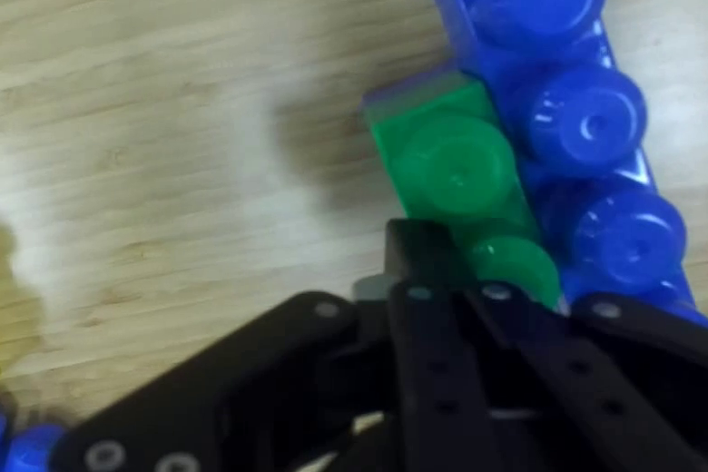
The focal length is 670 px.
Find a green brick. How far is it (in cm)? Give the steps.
Location: (446, 152)
Endpoints: (425, 219), (518, 177)
Span in pixels = √((518 - 425)² + (219 - 177)²) = 102 px
Actual span ≈ 2.5 cm
Distance from the camera = focal length × actual span / span in pixels = 670 × 2.5 / 102 = 16.4 cm
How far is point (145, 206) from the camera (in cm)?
26.3
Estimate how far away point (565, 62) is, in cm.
16.9
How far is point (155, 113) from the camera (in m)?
0.25
